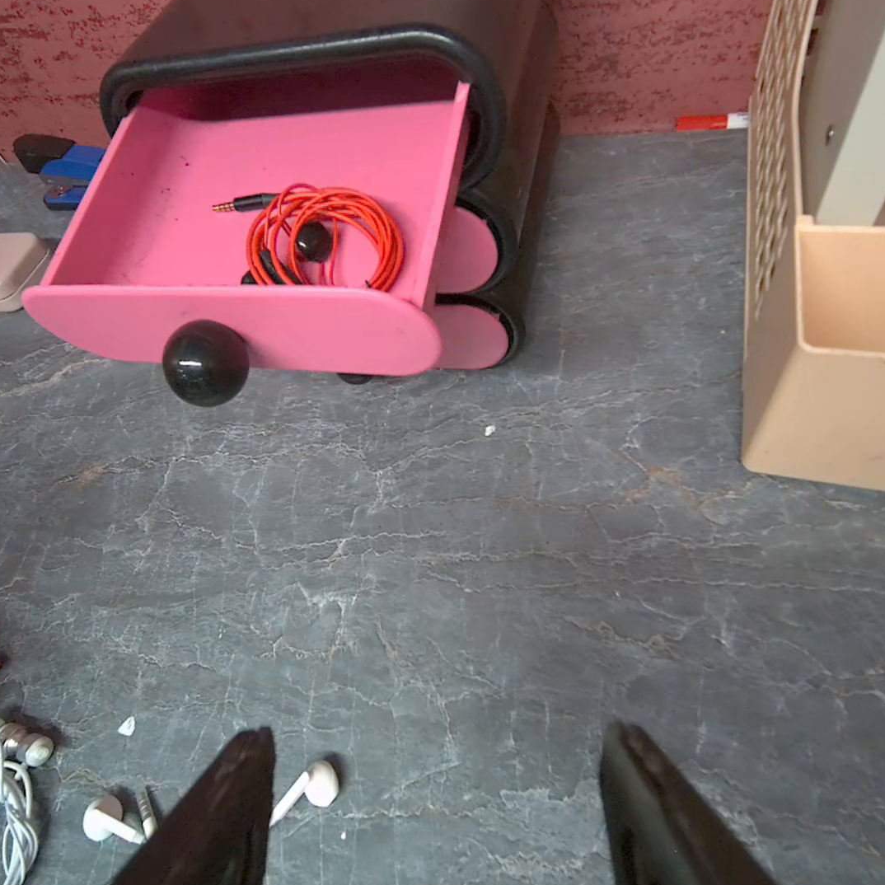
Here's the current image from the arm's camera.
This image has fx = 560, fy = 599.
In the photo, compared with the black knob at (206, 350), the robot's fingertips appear lower.
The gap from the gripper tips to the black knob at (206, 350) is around 15.6 cm.
